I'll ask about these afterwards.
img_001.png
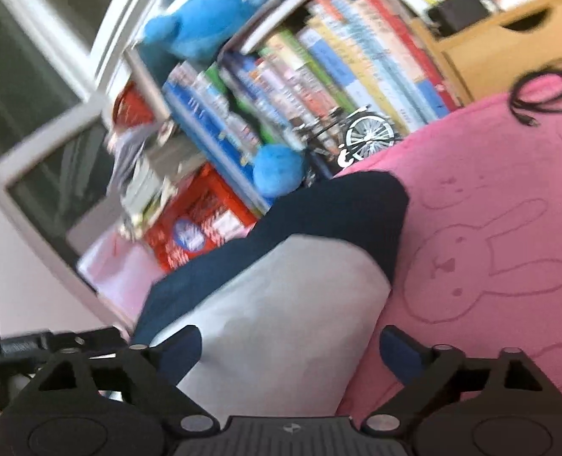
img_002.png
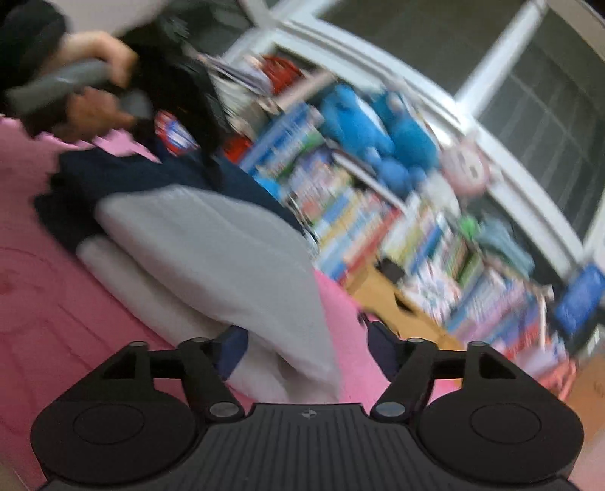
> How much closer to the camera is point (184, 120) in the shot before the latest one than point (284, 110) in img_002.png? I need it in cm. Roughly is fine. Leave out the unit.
9
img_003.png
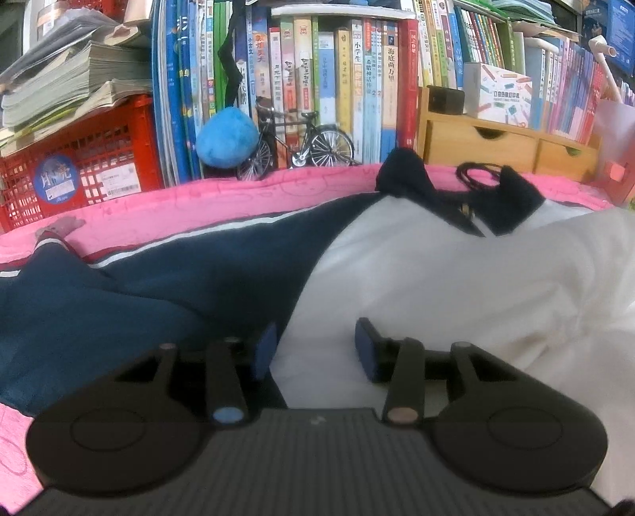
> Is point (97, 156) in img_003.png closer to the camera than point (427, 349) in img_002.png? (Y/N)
N.
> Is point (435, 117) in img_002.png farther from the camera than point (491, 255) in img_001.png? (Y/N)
Y.
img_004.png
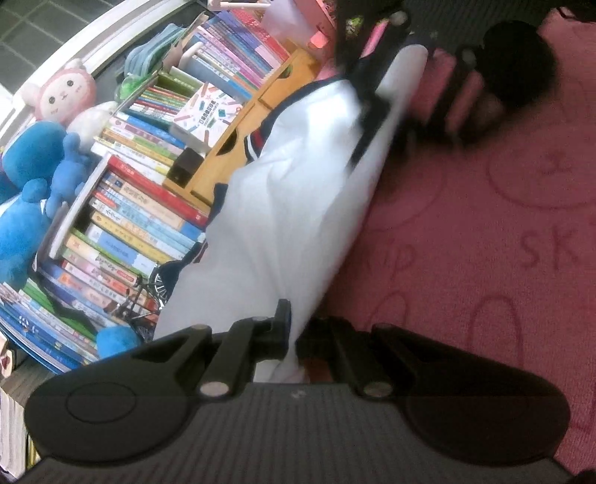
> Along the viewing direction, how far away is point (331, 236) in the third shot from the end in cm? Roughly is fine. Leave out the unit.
64
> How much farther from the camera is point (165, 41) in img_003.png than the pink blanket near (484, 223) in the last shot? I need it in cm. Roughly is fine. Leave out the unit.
15
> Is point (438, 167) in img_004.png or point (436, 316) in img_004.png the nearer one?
point (436, 316) in img_004.png
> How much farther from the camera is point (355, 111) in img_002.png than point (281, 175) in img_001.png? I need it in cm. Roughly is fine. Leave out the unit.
13
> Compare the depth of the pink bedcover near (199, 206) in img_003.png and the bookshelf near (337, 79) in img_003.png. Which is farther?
bookshelf
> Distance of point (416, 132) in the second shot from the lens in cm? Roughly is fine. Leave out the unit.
56
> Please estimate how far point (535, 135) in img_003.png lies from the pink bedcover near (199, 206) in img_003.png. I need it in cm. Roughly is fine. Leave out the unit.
54
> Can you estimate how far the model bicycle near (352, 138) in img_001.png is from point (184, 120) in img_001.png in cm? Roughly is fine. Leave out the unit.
26
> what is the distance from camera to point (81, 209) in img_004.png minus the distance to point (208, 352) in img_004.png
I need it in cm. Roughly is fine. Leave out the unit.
26
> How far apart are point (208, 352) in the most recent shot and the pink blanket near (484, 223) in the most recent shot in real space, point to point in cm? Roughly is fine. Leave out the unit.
12
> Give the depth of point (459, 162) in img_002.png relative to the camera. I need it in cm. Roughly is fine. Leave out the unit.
62
